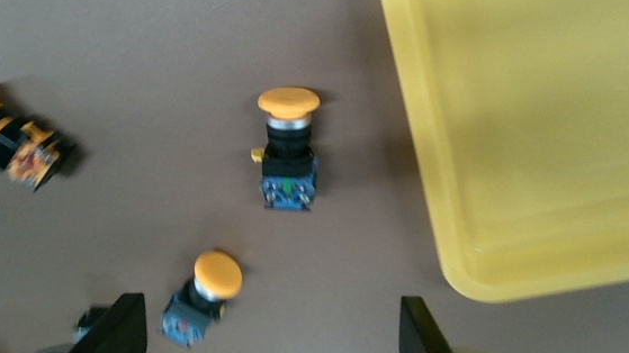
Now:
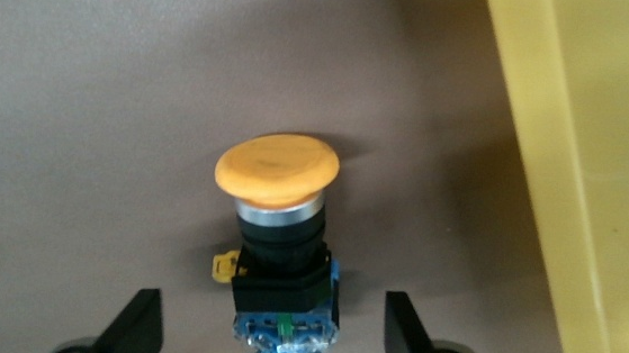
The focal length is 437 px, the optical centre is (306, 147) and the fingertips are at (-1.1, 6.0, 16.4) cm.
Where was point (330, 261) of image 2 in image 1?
[312, 156]
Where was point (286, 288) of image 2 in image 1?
[289, 164]
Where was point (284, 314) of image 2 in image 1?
[287, 179]
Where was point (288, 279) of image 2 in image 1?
[290, 159]
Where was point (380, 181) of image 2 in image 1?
[342, 116]
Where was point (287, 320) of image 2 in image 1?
[288, 183]
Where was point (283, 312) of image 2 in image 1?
[286, 177]
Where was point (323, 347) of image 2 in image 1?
[306, 202]
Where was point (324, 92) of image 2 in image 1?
[315, 66]
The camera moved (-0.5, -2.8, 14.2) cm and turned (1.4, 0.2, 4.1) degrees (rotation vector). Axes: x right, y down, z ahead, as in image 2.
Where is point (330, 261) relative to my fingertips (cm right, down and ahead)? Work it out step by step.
Same point in image 1: (312, 156)
Lens distortion: small
Corrected for the turn = (312, 156) rotated by (-1.4, -0.2, -4.1) degrees = (311, 166)
Shift in y = 166 - 261 = -95 px
Pixels from centre = 166 - 147 = 19 px
Depth = (focal length · move down - pixels from centre · move ahead) / shift = (437 · (-2.8) - 19 · 14.2) / (-95) = (-1223.6 - 269.8) / (-95) = -1493.4 / (-95) = 15.7 cm
Right of the camera = (x - centre x) · depth / focal length = (330 - 306) · 15.7 / 437 = 0.9 cm
Down from the camera = (y - centre y) · depth / focal length = (261 - 147) · 15.7 / 437 = 4.1 cm
From the fingertips = (right, down, depth) - fingertips = (0.9, 4.1, 15.7) - (-1.1, 6.0, 16.4) = (2.0, -1.9, -0.7) cm
Would the fingertips close on that exact spot? no
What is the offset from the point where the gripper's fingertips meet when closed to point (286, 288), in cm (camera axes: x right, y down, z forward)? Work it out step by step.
Same point in image 1: (289, 164)
Lens distortion: small
Corrected for the turn = (289, 164) rotated by (-1.4, -0.2, -4.1) degrees = (289, 176)
Shift in y = 176 - 288 = -112 px
Pixels from centre = 176 - 147 = 29 px
Depth = (focal length · move down - pixels from centre · move ahead) / shift = (437 · (-2.8) - 29 · 14.2) / (-112) = (-1223.6 - 411.8) / (-112) = -1635.4 / (-112) = 14.6 cm
Right of the camera = (x - centre x) · depth / focal length = (286 - 306) · 14.6 / 437 = -0.7 cm
Down from the camera = (y - centre y) · depth / focal length = (288 - 147) · 14.6 / 437 = 4.7 cm
From the fingertips = (right, down, depth) - fingertips = (-0.7, 4.7, 14.6) - (-1.1, 6.0, 16.4) = (0.4, -1.3, -1.8) cm
Would the fingertips close on that exact spot? maybe
